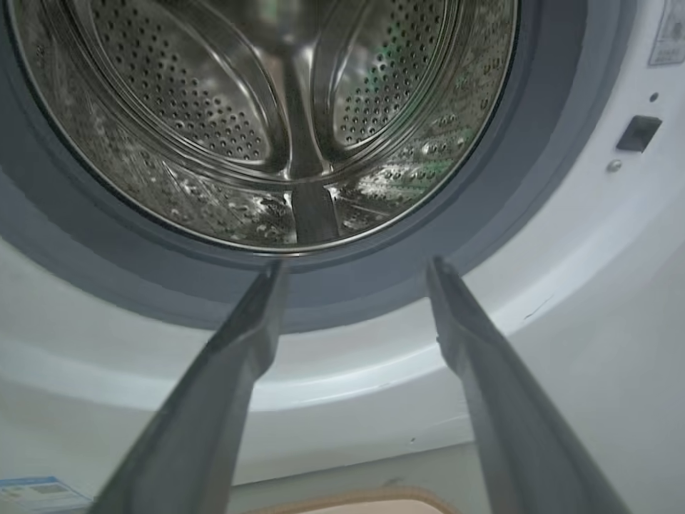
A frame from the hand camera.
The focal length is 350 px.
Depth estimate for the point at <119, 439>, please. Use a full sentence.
As far as I can tell, the point at <119, 439> is 31.4 cm from the camera.
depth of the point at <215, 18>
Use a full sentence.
As far as I can tell, the point at <215, 18> is 44.4 cm from the camera.
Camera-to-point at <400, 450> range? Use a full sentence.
The image puts the point at <400, 450> at a depth of 46.2 cm.
